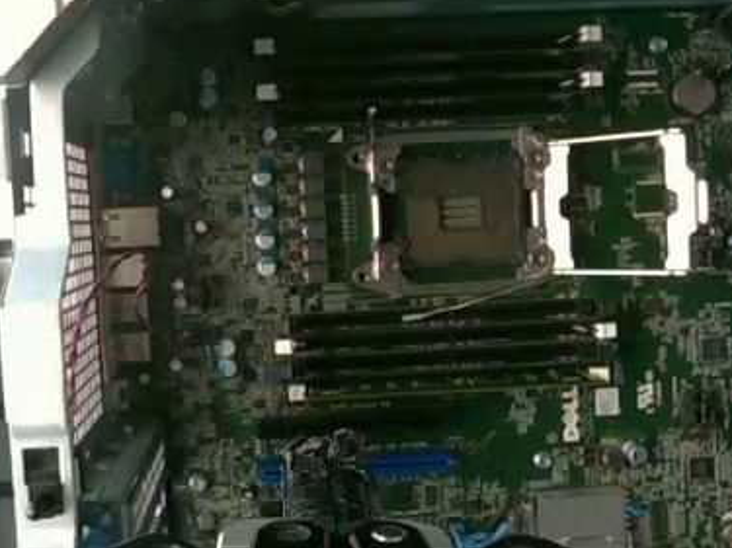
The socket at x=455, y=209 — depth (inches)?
14.4 inches

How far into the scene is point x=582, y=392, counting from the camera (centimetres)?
38.2 centimetres

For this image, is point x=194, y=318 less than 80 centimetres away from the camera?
yes

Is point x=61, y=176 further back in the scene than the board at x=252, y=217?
no

